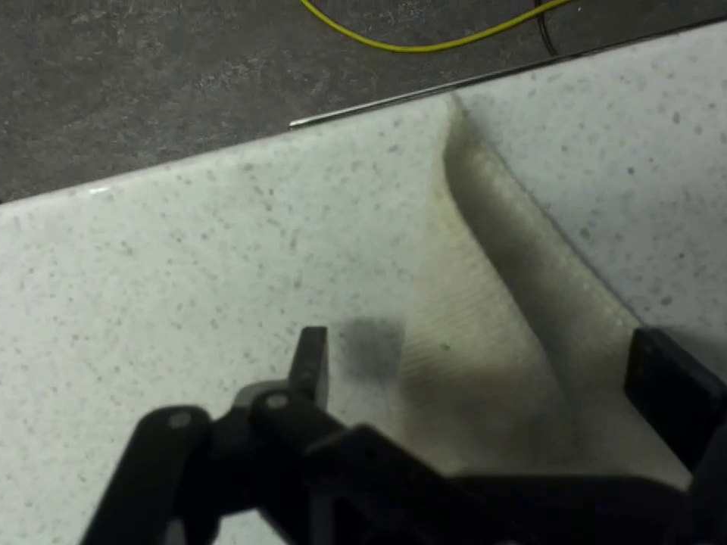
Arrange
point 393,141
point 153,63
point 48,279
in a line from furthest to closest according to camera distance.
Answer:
point 153,63, point 48,279, point 393,141

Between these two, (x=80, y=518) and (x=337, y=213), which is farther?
(x=80, y=518)

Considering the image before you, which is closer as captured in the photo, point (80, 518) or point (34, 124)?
point (80, 518)

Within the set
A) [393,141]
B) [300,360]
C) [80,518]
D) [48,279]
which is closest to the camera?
[300,360]

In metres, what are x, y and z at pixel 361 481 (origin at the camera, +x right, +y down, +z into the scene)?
(0.000, 0.032, 0.086)

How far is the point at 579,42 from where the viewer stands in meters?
0.946

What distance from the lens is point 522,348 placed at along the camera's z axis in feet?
0.520

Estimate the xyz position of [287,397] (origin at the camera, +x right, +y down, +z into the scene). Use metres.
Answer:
(-0.016, 0.026, 0.117)

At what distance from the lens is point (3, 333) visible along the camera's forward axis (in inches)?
7.71

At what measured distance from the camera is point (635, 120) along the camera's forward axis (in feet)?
0.477

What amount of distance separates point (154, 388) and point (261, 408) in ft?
0.311

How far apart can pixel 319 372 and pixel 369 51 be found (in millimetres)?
987

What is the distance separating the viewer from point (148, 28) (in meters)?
1.084

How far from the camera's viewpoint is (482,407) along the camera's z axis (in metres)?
0.165

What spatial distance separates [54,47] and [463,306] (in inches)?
49.39

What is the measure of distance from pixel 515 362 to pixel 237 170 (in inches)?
3.92

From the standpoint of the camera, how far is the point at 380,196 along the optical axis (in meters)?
0.162

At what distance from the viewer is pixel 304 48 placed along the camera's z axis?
3.412ft

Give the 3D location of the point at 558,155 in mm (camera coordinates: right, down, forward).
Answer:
(53, -32, 151)

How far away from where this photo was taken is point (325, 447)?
3.68 inches

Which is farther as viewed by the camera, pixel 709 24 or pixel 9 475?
pixel 9 475

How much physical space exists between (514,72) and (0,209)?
0.167 metres

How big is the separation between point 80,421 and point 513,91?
0.182 meters
